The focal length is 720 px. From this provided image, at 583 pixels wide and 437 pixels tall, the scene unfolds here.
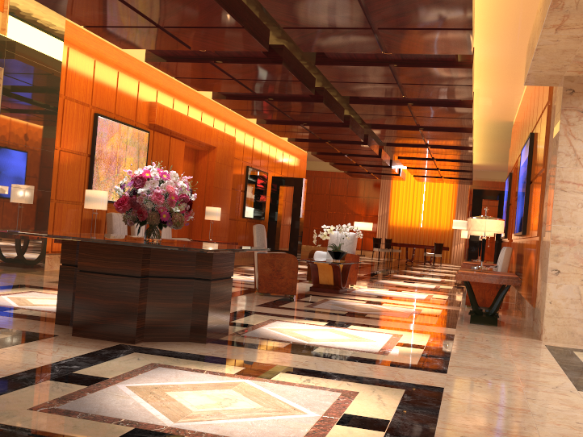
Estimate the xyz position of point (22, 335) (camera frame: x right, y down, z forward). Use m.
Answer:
(-1.95, 0.85, 5.14)

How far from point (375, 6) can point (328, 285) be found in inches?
196

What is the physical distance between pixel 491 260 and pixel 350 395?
28.3m

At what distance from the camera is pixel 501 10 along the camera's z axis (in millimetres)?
9950

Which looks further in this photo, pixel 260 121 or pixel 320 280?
pixel 260 121

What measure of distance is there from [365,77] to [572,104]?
154 inches

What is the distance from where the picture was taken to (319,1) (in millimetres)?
7338

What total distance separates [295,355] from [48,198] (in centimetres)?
657

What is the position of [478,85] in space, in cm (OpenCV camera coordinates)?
(382, -272, 1473)

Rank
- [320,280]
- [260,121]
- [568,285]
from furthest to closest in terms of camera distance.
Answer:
[260,121] > [320,280] > [568,285]

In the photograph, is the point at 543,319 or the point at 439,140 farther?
the point at 439,140

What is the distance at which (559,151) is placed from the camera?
24.2ft

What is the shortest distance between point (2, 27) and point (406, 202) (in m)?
24.4

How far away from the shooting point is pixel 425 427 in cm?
357

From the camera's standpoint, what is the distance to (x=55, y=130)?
10650 millimetres

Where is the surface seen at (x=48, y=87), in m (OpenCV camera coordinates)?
(-3.54, -1.92, 10.41)

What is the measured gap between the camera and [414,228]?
31.9 metres

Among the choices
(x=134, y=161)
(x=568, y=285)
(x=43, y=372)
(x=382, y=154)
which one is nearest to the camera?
(x=43, y=372)

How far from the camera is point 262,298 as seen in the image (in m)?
9.29

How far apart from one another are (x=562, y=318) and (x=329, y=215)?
25.8m

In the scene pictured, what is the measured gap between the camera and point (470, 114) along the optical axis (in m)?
13.1

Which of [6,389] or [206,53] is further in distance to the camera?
[206,53]

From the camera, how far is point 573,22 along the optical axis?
5684 mm
